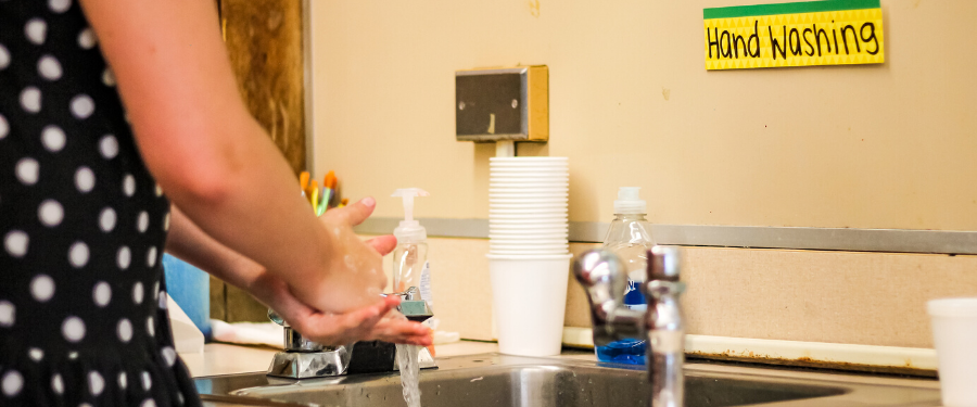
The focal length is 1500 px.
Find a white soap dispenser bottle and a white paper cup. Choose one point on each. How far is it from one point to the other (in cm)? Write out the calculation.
White soap dispenser bottle: pixel (410, 249), depth ≈ 151.9 cm
White paper cup: pixel (529, 303), depth ≈ 146.4 cm
Difference in the image plane ≈ 12.9 cm
Depth difference = 151.9 − 146.4 = 5.5 cm
Straight-line distance = √(difference in the image plane² + depth difference²) = √(12.9² + 5.5²) = 14.0 cm
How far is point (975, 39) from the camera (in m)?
1.310
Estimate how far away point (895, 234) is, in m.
1.342
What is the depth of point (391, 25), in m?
1.649
